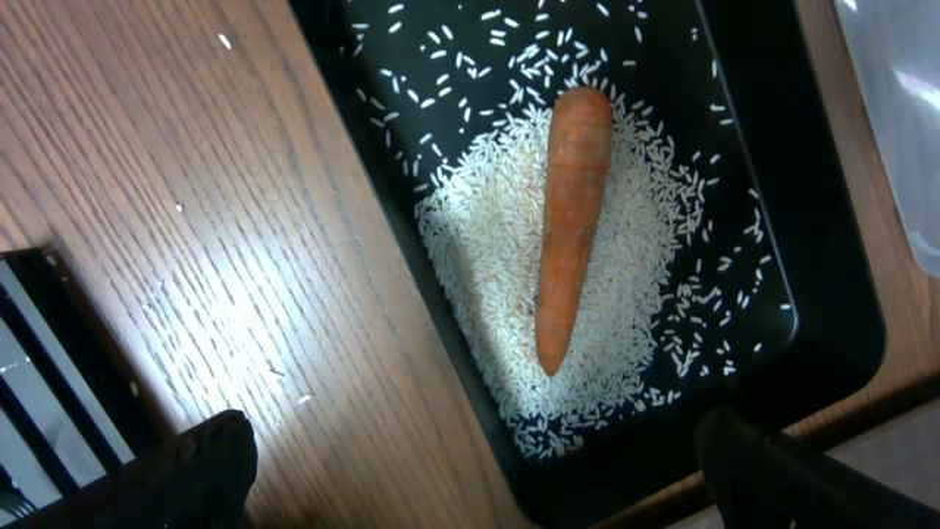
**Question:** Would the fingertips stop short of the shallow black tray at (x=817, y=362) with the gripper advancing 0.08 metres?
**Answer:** Yes

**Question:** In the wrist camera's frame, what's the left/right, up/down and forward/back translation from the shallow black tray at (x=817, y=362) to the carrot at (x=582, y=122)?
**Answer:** 0.130 metres to the left; 0.110 metres up; 0.042 metres back

